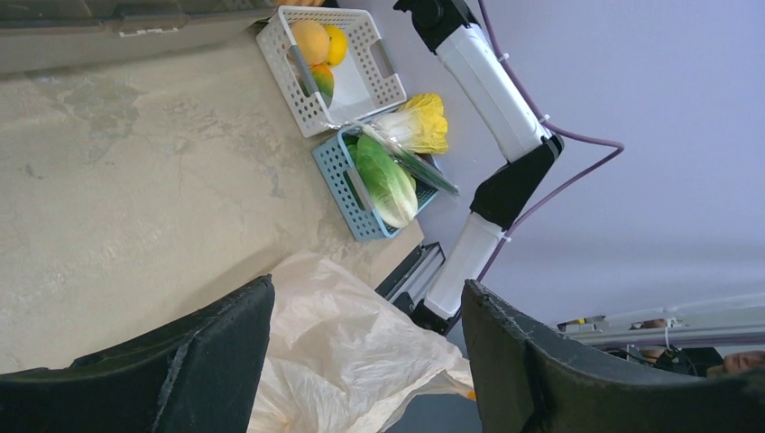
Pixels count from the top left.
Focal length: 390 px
Prompt: How long would the green cabbage near (383, 180) be if I held it up to a ruler?
Response: ~165 mm.

Prompt: Which has the larger distance to the camera, the blue basket near (347, 194) or the bag near (343, 352)?
Response: The blue basket.

